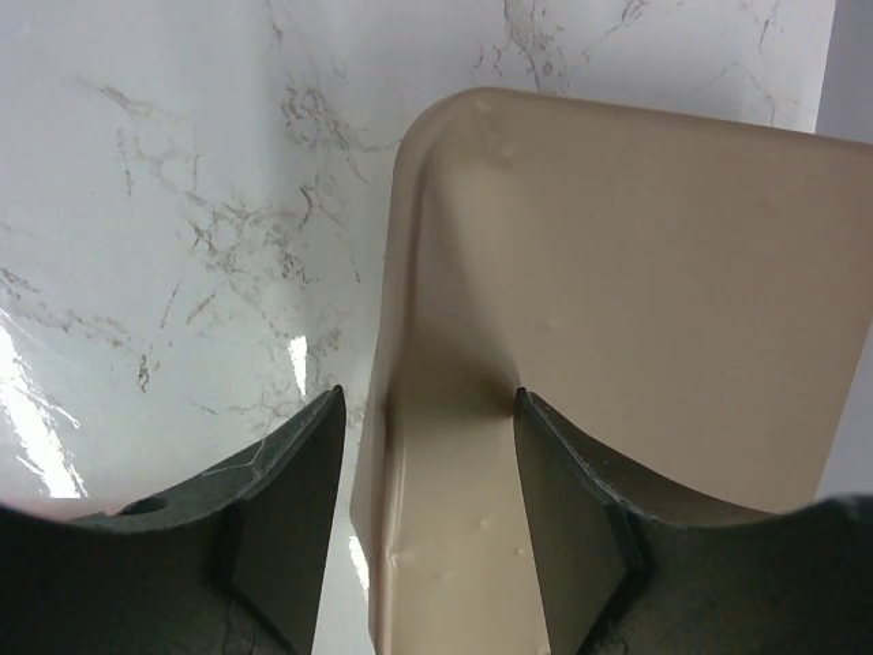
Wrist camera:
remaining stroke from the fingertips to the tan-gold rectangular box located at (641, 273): 1.2 in
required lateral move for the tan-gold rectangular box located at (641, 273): right
